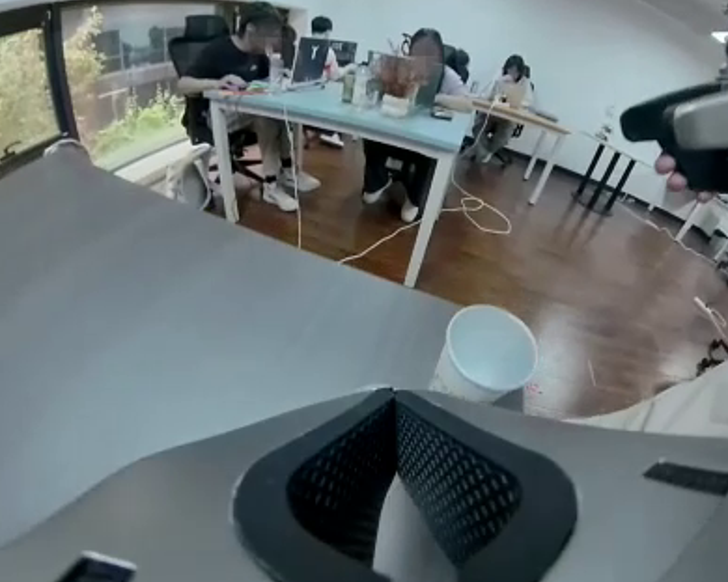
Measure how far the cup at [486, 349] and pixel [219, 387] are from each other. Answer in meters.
0.24 meters
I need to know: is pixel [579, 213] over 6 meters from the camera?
no
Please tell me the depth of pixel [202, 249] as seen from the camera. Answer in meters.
0.36 meters
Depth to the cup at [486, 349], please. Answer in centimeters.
23 centimeters
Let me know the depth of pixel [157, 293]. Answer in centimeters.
30 centimeters
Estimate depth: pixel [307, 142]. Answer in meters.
2.55 meters
